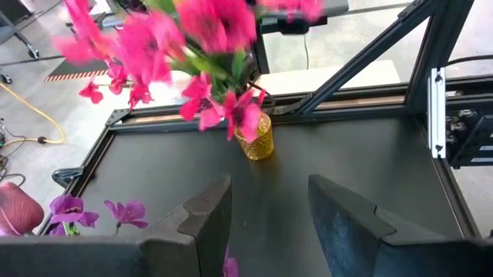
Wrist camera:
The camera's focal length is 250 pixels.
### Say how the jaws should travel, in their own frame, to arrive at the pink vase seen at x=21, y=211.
Left: 18.8 cm, down: 6.2 cm, forward: 6.5 cm.

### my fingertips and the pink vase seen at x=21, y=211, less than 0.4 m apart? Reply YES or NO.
YES.

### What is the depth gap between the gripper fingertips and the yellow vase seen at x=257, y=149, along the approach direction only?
About 35.5 cm.

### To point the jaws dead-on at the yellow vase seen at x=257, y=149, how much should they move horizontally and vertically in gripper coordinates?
Right: 0.6 cm, down: 12.6 cm.

